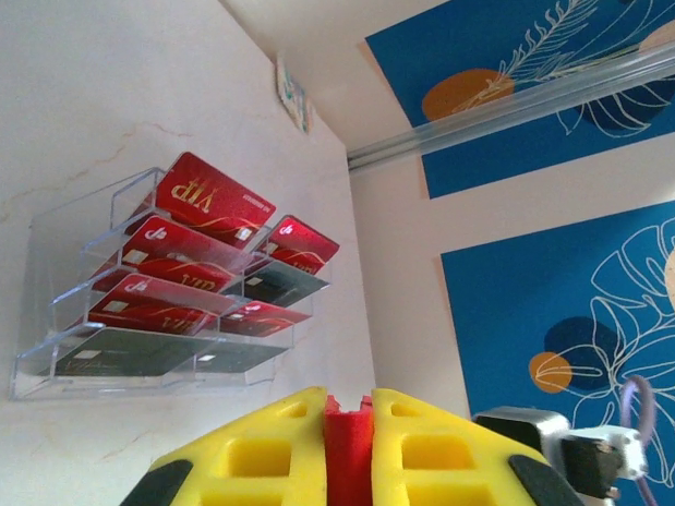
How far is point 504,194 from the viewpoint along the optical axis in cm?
76.2

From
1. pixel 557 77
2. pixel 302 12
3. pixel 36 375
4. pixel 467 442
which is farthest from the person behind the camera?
pixel 557 77

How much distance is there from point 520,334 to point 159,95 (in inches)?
24.17

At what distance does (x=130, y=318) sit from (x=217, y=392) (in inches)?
5.40

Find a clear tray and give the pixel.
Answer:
(59, 226)

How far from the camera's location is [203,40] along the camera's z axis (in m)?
0.46

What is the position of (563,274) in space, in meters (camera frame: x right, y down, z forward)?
(0.367, 0.034, 0.689)

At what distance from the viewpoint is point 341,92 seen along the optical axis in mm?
711

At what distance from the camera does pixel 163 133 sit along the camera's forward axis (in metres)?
0.37

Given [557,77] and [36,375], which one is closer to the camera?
[36,375]

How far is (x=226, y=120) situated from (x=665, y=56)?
2.356 ft

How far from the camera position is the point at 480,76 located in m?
0.72

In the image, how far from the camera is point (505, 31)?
63.0cm

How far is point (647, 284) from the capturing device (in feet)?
2.09

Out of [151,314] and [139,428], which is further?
[139,428]

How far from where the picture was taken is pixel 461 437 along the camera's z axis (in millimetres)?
68

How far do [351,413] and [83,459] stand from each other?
0.25 meters

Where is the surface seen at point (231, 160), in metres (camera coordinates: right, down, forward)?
(-0.113, -0.098, 0.458)
